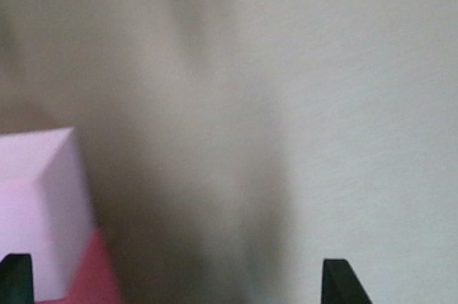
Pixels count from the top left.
**Question:** How far apart sideways are the gripper tips and the pink block at column 4, row 194, and in what direction? Roughly is fine. Say it as you would aloud.
**Answer:** Left: seventy-nine millimetres.

**Question:** How far forward is the pink block at column 4, row 194, measured from the fingertips along where the gripper points? Roughly is fine. Say it as you would aloud.
**Answer:** Fifty millimetres.

